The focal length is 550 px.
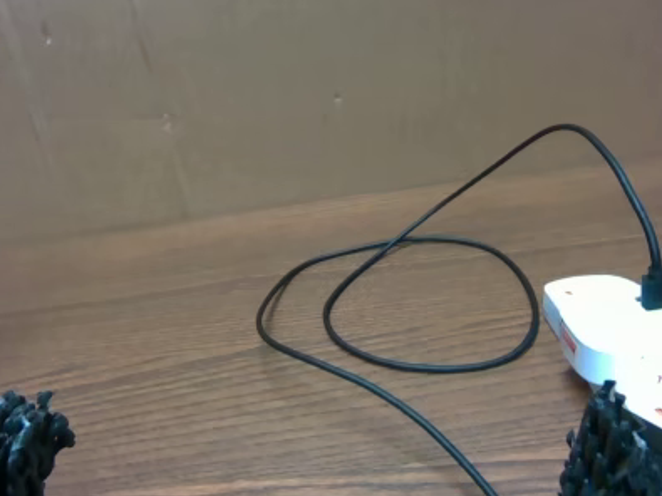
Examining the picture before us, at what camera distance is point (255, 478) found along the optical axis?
1.011 ft

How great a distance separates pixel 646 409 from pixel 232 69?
1.568 ft

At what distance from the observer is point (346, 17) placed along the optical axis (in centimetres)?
54.9

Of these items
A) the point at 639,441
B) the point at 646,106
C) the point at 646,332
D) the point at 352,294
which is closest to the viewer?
the point at 639,441

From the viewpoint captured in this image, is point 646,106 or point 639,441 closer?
point 639,441

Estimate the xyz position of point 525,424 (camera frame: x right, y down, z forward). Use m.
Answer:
(0.110, 0.100, 0.315)

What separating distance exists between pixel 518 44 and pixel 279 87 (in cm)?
25.7

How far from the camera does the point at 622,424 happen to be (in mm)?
84

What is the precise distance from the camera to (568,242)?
48.1 centimetres

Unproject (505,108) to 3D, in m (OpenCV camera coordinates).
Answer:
(0.192, -0.155, 0.598)

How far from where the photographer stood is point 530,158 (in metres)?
0.624

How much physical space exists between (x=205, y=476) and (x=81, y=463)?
0.084 meters

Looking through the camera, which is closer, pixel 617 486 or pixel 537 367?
pixel 617 486

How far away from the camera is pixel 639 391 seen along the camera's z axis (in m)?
0.282

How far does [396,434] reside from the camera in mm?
322

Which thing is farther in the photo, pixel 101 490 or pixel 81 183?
pixel 81 183

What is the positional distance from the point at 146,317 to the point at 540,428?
0.320m

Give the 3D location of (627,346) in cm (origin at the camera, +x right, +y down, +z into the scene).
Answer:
(15.4, 5.1, 28.8)

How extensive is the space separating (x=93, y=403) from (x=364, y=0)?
44.3cm

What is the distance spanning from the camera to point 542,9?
55.2 centimetres

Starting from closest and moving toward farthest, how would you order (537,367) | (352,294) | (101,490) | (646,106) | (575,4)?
(101,490) → (537,367) → (352,294) → (575,4) → (646,106)

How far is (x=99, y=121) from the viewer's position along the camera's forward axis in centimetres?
59.1

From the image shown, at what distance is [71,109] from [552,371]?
53.9cm
